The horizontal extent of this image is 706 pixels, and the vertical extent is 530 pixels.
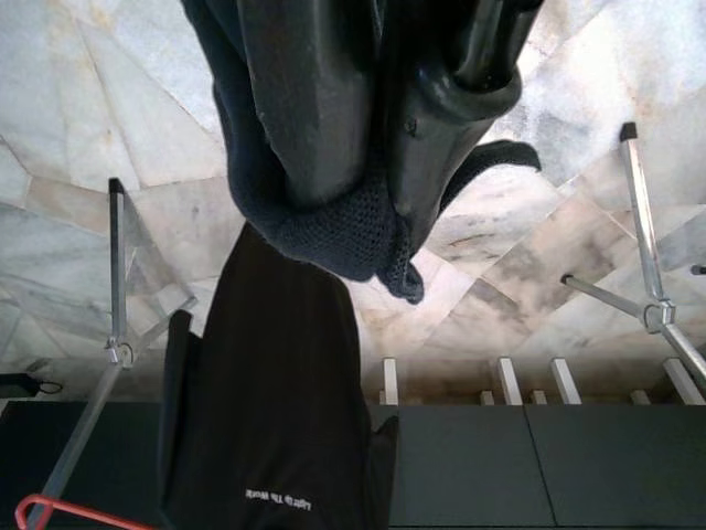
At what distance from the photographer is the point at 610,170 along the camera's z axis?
917 millimetres

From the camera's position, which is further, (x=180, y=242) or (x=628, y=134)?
(x=180, y=242)

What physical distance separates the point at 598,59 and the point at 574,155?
0.189m

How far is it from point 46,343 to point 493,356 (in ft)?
4.880

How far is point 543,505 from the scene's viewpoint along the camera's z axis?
1.082 m

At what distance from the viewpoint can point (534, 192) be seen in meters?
0.957

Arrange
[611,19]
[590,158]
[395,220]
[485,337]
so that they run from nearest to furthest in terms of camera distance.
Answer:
[395,220] < [611,19] < [590,158] < [485,337]

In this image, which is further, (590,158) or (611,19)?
(590,158)

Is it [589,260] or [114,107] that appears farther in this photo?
[589,260]

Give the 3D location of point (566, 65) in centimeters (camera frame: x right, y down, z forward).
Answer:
(38.3, -36.8, 76.4)

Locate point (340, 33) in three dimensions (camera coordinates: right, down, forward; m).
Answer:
(-0.001, -0.037, 0.066)

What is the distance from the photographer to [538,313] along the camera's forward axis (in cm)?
128.8

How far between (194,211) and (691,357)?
1023 mm

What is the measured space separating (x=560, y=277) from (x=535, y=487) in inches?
21.49

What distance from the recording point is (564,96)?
80.4cm

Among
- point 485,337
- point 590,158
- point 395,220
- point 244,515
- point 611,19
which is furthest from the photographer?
point 485,337

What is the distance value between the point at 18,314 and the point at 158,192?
745 millimetres

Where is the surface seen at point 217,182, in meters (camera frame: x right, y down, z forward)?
(-0.284, -0.197, 0.946)

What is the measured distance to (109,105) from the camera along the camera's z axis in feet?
2.731

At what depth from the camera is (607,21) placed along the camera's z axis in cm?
71.5

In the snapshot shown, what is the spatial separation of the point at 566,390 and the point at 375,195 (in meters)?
1.525

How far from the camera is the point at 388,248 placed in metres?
0.079

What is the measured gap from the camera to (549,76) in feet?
2.551
